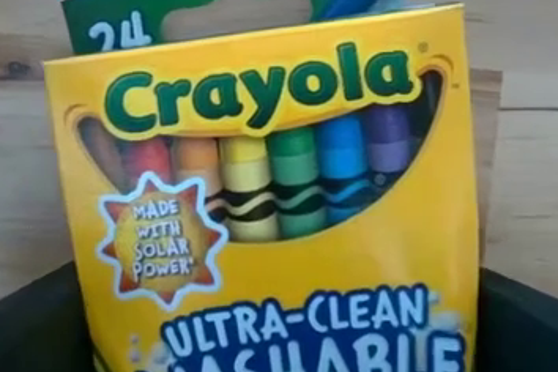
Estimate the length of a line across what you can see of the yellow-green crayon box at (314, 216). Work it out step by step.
Physical size ≈ 6.5 cm
Opposite edges: (71, 236), (476, 204)
Size in the image = √((476 - 71)² + (236 - 204)²) = 406 px
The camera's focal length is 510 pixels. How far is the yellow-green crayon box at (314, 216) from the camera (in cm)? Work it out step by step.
Depth = focal length · physical size / size in the image = 510 · 6.5 / 406 = 8.2 cm
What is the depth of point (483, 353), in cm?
8.7
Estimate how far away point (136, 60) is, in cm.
7.8
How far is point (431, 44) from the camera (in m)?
0.08
